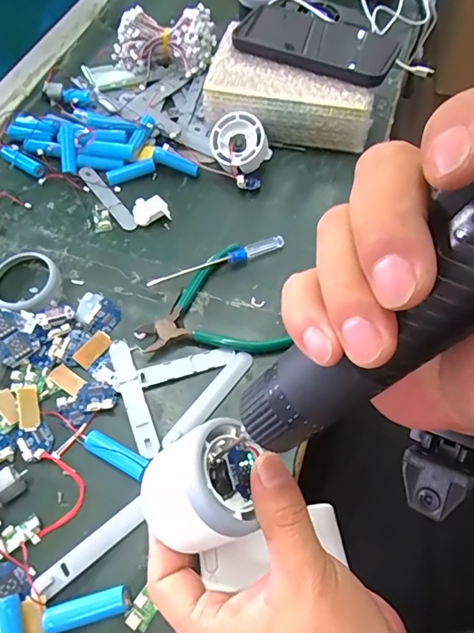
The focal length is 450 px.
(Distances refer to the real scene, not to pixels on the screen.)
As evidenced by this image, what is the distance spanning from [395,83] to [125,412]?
481mm

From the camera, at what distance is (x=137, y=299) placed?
1.268 ft

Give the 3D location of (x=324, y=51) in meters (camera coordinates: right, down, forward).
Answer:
(0.104, -0.315, 0.538)

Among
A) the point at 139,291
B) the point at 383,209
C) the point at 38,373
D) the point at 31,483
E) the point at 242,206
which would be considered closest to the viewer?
the point at 383,209

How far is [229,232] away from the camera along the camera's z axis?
426mm

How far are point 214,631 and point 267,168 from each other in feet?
1.289

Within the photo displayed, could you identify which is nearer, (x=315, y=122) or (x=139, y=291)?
(x=139, y=291)

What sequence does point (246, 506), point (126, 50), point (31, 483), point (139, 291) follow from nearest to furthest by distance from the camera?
point (246, 506) → point (31, 483) → point (139, 291) → point (126, 50)

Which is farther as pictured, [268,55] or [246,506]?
[268,55]

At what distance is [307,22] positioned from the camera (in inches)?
20.39

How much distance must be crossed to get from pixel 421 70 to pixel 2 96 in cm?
47.9

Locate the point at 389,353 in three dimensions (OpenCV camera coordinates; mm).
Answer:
(47, 11, 138)

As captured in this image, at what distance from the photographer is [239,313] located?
382 millimetres

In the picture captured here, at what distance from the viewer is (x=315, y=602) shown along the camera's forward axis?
0.202 m

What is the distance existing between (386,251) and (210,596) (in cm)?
19.4

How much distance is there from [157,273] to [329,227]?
271 millimetres

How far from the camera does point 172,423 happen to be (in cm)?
33.3

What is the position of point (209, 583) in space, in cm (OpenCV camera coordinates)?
(-1.5, 14.8, 25.0)

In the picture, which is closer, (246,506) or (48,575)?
(246,506)

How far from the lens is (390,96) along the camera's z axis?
51.9 cm

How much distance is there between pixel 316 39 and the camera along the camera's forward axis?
532mm

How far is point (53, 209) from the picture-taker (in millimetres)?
441

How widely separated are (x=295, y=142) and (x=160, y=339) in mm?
262
